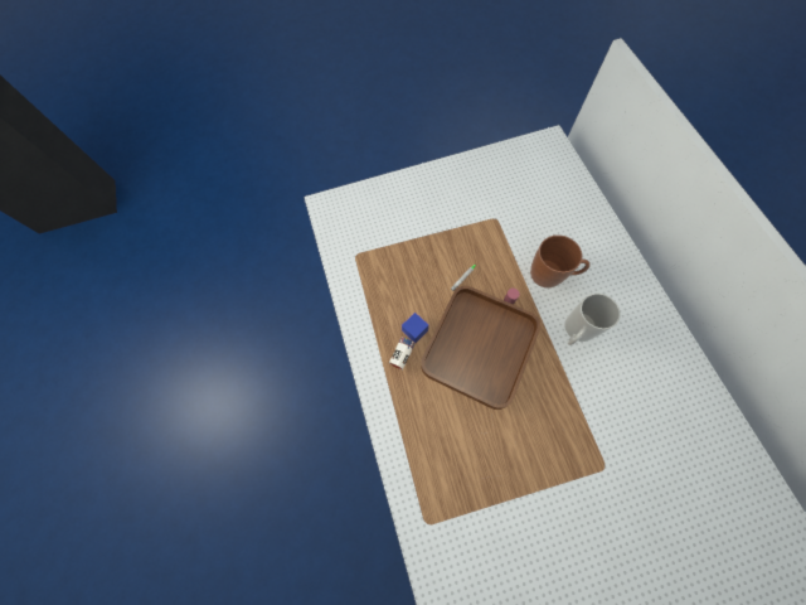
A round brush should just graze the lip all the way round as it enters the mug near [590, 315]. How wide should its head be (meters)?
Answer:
Roughly 0.071 meters.
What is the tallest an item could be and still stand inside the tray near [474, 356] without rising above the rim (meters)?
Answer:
Roughly 0.023 meters.
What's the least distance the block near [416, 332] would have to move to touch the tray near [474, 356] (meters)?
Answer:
Roughly 0.016 meters.
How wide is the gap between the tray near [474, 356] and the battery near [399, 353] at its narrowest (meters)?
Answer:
Roughly 0.027 meters.
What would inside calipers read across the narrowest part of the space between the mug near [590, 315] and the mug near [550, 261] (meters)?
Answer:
Roughly 0.060 meters.
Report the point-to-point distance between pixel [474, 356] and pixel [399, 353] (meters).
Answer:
Roughly 0.161 meters.
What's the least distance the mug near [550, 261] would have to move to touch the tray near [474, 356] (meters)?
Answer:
Roughly 0.078 meters.
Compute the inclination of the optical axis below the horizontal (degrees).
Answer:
Roughly 68°.
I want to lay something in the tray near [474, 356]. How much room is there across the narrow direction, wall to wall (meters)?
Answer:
Roughly 0.187 meters.
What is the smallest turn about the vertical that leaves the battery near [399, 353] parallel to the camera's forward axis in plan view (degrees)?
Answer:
Roughly 30°.
